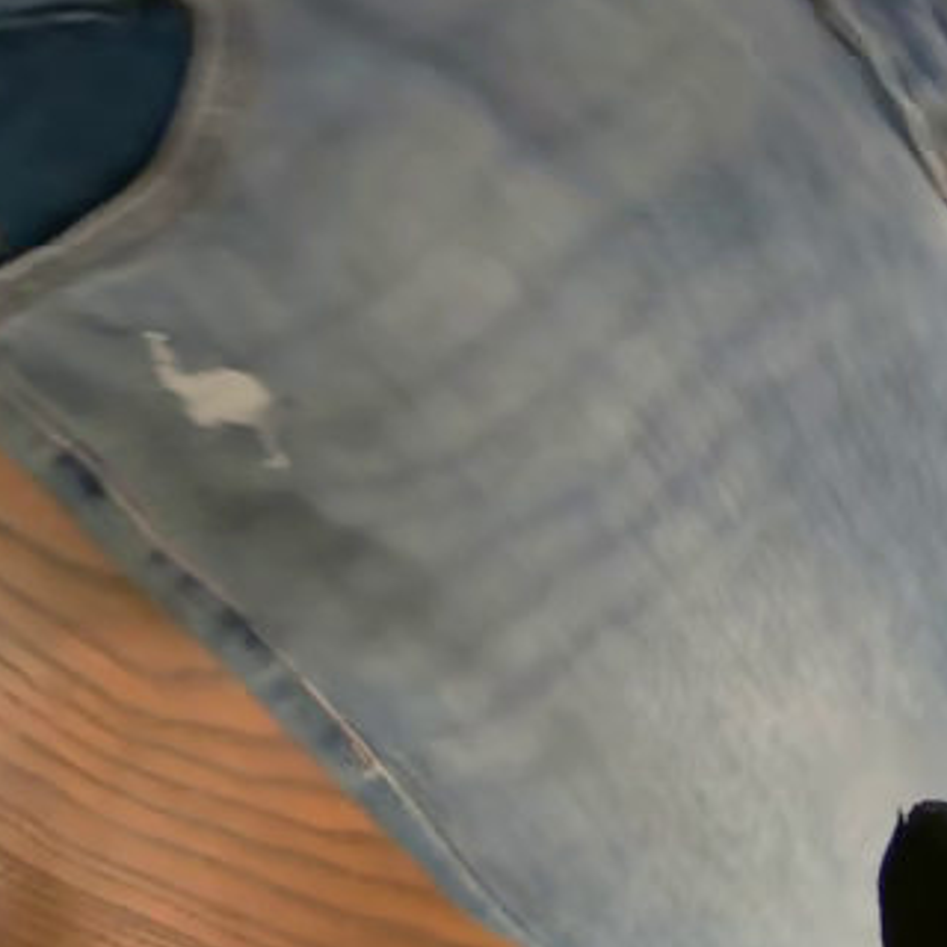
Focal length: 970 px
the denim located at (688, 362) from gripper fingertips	17.5 centimeters.
